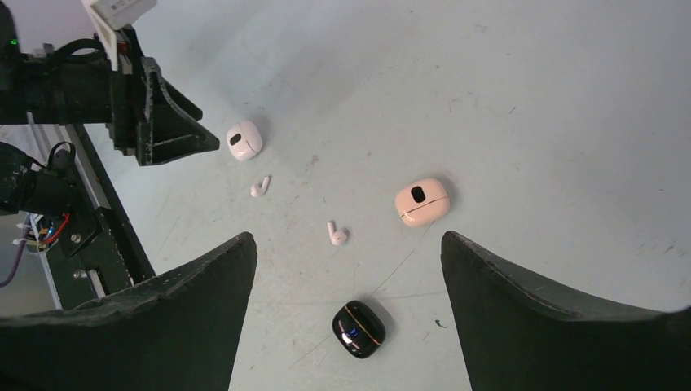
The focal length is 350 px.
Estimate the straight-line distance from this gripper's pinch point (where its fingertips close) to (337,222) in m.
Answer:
0.262

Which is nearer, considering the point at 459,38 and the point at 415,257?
the point at 415,257

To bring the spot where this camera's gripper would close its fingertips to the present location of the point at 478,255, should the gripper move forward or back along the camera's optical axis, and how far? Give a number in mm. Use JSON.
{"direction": "back", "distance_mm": 40}

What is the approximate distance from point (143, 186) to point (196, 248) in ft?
0.502

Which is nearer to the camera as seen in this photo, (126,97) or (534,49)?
(126,97)

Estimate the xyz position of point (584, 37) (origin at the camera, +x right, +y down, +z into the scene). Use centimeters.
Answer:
(25.9, -17.4, 38.1)

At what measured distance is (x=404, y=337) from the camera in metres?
0.353

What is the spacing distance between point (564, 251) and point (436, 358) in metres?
0.159

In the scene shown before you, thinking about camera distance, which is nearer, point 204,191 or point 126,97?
point 126,97

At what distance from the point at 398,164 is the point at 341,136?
84mm

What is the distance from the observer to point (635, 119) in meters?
0.342

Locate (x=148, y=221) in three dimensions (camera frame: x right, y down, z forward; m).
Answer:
(-0.290, 0.038, 0.505)

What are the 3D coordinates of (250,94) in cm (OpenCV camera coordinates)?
(-14.3, -14.7, 51.0)

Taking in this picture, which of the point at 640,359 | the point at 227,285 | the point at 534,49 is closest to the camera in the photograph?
the point at 640,359

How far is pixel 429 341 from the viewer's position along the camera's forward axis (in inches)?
13.58

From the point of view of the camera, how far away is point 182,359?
0.278ft

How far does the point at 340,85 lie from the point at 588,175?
0.304 meters

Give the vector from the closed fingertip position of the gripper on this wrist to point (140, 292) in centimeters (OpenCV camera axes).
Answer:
(-5.0, 0.6, -6.4)

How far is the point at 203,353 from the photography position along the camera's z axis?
0.096m

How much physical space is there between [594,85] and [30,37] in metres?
0.909

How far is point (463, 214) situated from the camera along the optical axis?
369mm

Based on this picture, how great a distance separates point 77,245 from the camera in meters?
0.525

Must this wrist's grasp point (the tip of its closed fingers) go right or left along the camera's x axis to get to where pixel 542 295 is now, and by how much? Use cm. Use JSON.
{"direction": "right", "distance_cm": 4.5}

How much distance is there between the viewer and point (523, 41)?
0.401 meters

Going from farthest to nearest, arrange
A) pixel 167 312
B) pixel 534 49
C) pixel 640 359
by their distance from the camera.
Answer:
pixel 534 49 > pixel 167 312 > pixel 640 359

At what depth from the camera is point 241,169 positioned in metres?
0.477

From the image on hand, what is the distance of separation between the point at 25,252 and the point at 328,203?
1.745ft
